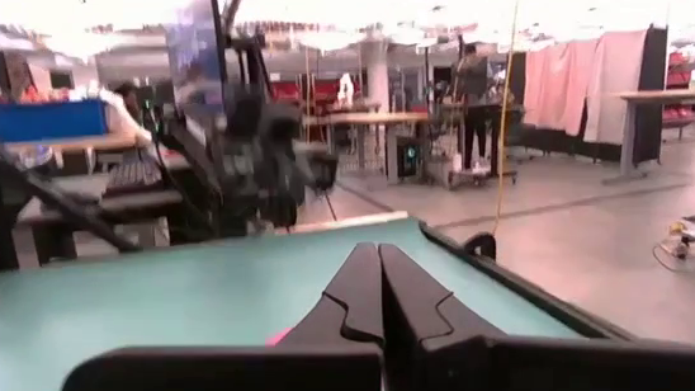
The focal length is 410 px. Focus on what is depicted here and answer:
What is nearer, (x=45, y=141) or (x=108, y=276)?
(x=108, y=276)

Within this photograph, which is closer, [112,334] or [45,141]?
[112,334]

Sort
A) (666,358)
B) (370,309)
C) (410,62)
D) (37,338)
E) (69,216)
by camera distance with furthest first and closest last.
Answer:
1. (410,62)
2. (69,216)
3. (37,338)
4. (370,309)
5. (666,358)

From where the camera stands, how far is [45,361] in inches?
17.25

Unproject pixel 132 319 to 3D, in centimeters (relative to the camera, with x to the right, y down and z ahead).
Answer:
(-28.0, 16.1, 52.3)

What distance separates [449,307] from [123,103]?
105.21 inches

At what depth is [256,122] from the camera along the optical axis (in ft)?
2.023

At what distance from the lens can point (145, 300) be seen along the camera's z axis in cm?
57.1

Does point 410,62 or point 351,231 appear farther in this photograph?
point 410,62

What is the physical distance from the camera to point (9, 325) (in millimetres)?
510

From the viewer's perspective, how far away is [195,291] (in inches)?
23.39

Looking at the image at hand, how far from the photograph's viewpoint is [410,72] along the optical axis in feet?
17.807

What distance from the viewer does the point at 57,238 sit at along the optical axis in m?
0.895

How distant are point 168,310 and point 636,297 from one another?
236.0 centimetres

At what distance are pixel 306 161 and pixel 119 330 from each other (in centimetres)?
32.9

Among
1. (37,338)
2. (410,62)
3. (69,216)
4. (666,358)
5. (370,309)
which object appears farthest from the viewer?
(410,62)

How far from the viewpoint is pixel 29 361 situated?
438 mm

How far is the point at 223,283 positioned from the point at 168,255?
17.5 cm

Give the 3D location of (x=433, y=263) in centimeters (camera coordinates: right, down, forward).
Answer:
(13.7, 10.9, 66.8)

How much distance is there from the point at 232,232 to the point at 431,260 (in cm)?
37.6

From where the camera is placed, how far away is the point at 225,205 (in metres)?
0.749

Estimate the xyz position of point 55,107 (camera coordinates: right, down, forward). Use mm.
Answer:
(-1487, -448, 2009)
